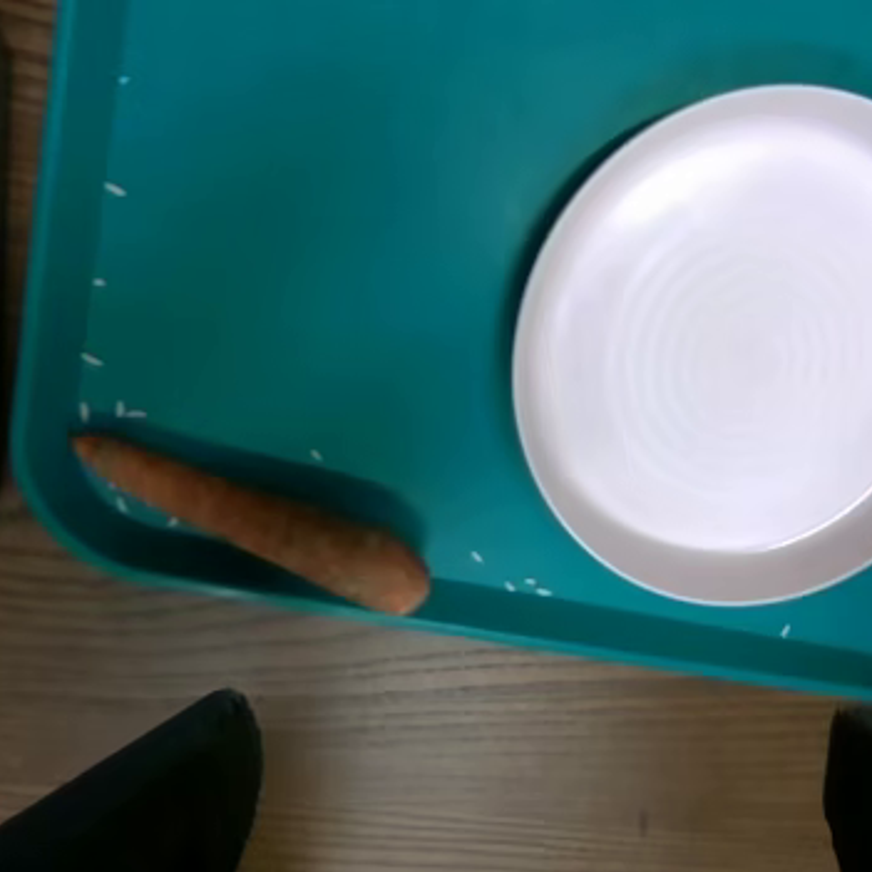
What vertical correction in the tool frame aligns the tool tip with the teal tray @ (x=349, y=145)?
Answer:
up 46 mm
How far left/right must the TCP travel to sit in line with the teal tray?
Answer:
left 64 mm
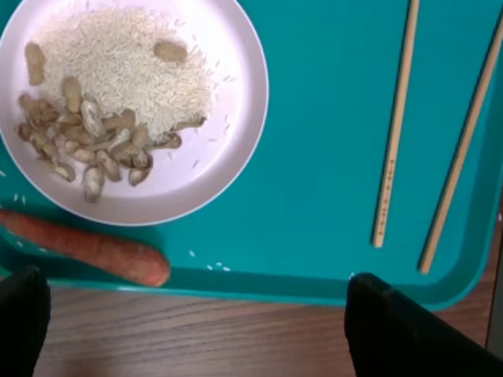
How far left/right must the TCP travel to sit in line with the orange carrot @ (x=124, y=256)?
Answer:
left 51 mm
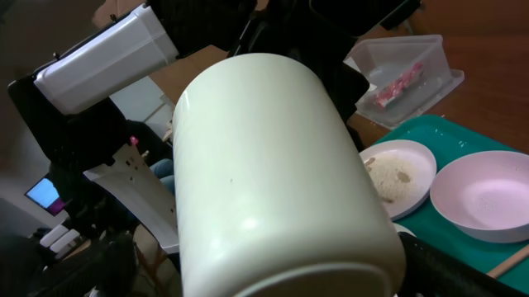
How far left/right must the TCP travel to sit in line with the pale-pink bowl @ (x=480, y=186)?
Answer:
right 295 mm
